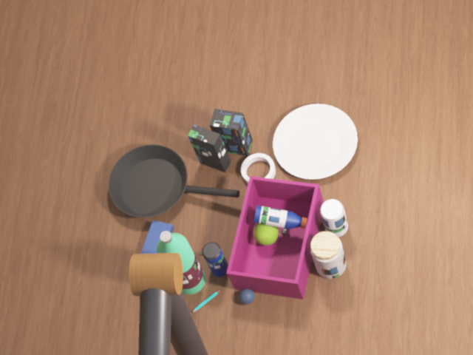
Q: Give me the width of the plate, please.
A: Something like 0.24 m.
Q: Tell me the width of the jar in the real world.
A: Best guess: 0.08 m.
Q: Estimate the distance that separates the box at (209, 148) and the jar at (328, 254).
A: About 0.49 m, straight-line.
